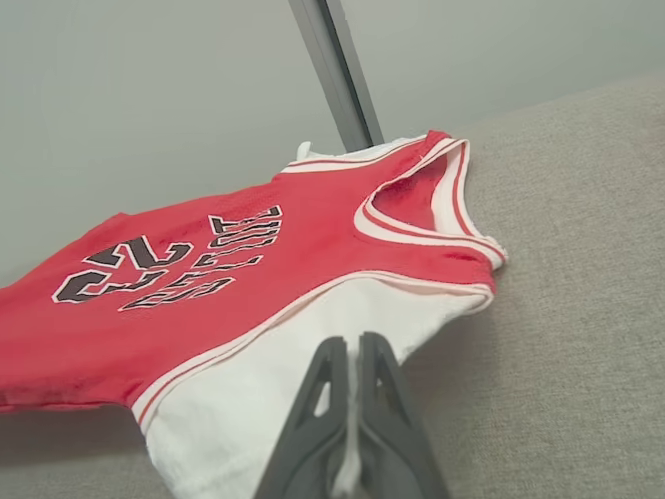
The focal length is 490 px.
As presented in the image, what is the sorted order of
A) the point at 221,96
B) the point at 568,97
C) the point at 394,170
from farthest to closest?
1. the point at 221,96
2. the point at 568,97
3. the point at 394,170

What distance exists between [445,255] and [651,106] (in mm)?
229

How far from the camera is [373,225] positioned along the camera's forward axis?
30.7 centimetres

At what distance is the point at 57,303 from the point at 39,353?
0.077 metres

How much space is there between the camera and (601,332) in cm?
20.9

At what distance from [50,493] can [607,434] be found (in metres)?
0.275

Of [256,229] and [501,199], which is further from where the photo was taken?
[256,229]

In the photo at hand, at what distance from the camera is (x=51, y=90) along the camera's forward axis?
0.831 m

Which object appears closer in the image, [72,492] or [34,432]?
[72,492]

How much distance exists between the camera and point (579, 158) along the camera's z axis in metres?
0.328

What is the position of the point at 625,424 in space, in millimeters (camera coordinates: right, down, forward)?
(109, 65, 175)

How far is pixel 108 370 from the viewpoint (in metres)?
0.231

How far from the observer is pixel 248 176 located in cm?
87.2

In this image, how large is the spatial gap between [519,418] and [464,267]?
80 mm

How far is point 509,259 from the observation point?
26.6cm

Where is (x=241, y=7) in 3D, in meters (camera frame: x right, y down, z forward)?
(-0.127, -0.336, 0.730)

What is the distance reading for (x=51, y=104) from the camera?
2.772ft

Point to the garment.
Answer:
(243, 293)
